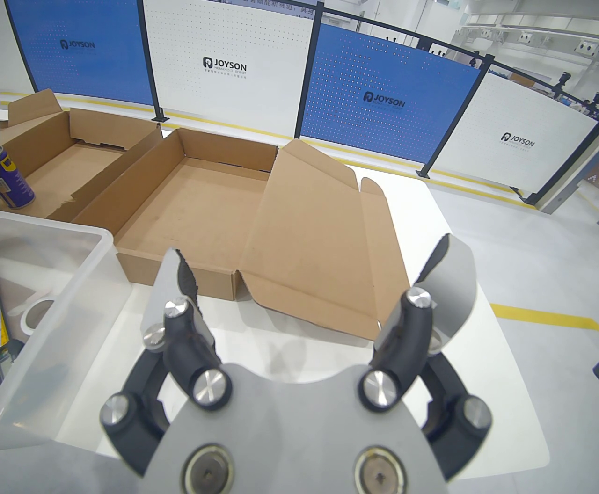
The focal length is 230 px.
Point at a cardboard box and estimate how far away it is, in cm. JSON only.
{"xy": [310, 242], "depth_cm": 33.6}
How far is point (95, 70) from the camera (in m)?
2.038
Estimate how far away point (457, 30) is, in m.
2.117
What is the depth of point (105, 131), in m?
0.448
